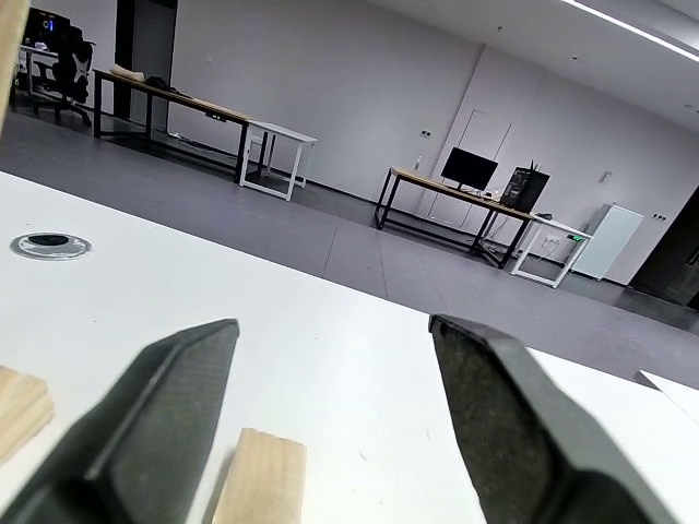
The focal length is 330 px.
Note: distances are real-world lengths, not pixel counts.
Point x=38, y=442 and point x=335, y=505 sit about 5.5 inches from each other.
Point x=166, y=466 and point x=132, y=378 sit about 0.7 inches from each other.
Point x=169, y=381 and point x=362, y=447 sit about 6.5 inches from each other.
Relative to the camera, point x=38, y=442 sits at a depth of 5.8 inches.
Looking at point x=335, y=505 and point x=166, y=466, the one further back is point x=335, y=505.
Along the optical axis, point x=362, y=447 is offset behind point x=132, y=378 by 5.5 inches.
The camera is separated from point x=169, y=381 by 2.5 inches.
